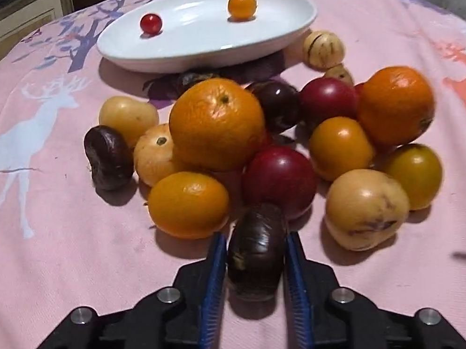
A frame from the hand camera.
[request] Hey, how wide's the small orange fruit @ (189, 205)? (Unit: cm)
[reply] Approximately 4.0 cm.
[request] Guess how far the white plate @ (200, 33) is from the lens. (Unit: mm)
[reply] Its depth is about 316 mm.
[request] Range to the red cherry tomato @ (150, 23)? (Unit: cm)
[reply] Estimated at 31.1 cm.
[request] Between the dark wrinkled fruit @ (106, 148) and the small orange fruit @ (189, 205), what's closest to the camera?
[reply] Going with the small orange fruit.
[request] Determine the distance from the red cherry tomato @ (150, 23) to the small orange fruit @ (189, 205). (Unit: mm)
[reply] Roughly 288 mm.
